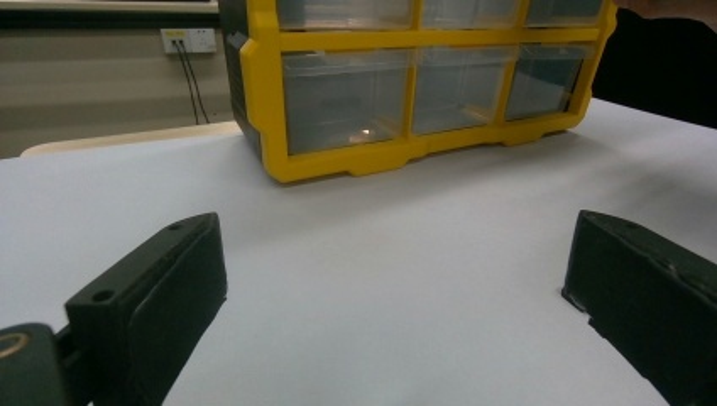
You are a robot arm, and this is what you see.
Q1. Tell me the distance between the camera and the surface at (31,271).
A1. 0.217 m

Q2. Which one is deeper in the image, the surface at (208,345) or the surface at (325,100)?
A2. the surface at (325,100)

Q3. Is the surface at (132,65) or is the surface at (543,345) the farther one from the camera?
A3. the surface at (132,65)

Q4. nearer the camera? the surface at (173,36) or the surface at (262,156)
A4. the surface at (262,156)

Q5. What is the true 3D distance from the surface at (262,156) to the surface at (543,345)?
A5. 0.228 m

